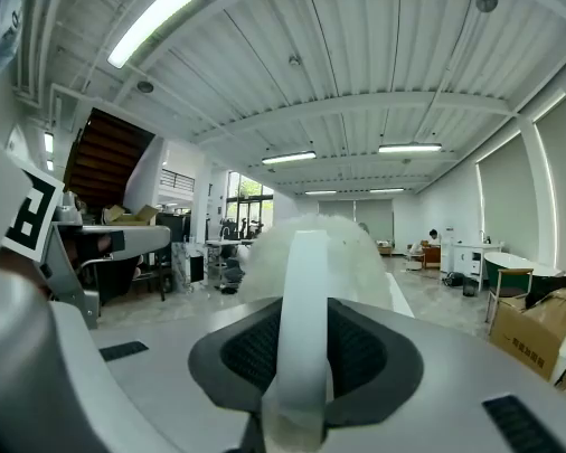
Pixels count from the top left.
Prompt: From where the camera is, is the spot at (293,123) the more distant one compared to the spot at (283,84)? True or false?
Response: true

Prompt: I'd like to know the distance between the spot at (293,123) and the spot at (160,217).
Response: 293cm

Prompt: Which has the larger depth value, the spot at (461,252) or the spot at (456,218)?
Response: the spot at (456,218)

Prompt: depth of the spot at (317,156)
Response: 381cm

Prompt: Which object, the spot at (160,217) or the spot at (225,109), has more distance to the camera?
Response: the spot at (160,217)

